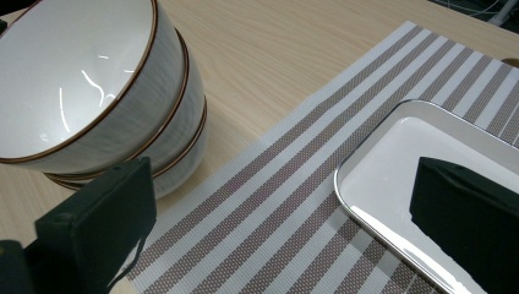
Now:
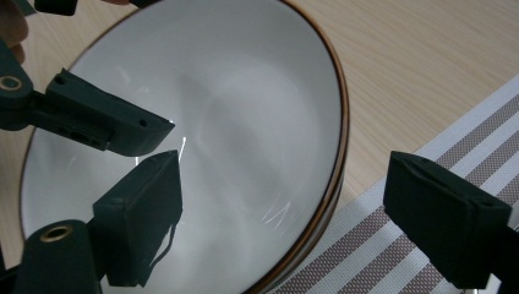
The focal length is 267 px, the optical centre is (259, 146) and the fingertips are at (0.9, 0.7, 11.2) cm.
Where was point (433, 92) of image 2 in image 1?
[320, 58]
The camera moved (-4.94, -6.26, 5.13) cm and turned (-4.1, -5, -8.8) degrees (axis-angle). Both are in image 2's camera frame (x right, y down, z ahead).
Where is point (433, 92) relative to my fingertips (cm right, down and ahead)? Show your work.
In image 1: (320, 58)
Lens distortion: small
Without the rotation = (320, 58) rotated by (4.1, 5, 8.8) degrees = (362, 47)
Parallax in x = 362 - 433 = -71 px
Pixels from centre = 362 - 259 = 103 px
Depth = (focal length * move right - pixels from centre * move ahead) / parallax = (267 * (-4.94) - 103 * 5.13) / (-71) = (-1318.98 - 528.39) / (-71) = -1847.37 / (-71) = 26.0 cm
Right of the camera: about 17.2 cm
Down from the camera: about -5.4 cm
From the fingertips = (right, down, depth) - fingertips = (17.2, -5.4, 26.0) - (0.9, 0.7, 11.2) = (16.3, -6.1, 14.8) cm
Would closing now pinch that exact spot? no
